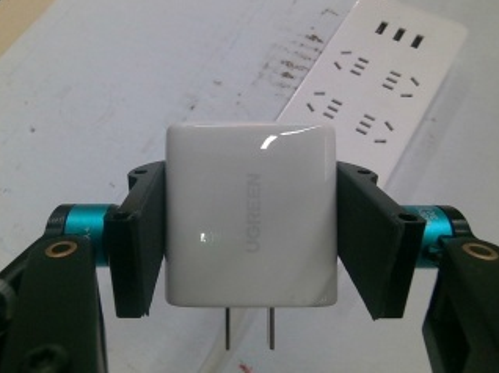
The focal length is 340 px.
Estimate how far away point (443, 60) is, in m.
0.247
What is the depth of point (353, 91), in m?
0.248
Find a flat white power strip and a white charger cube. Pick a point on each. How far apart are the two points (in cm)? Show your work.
Flat white power strip: at (374, 74), depth ~ 25.0 cm
White charger cube: at (250, 221), depth ~ 9.2 cm
Gap in the image plane ~ 14.0 cm
Depth gap = 25.0 - 9.2 = 15.8 cm
Distance = sqrt(gap in the image plane**2 + depth gap**2) = sqrt(14.0**2 + 15.8**2) = 21.1 cm
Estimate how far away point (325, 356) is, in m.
0.218
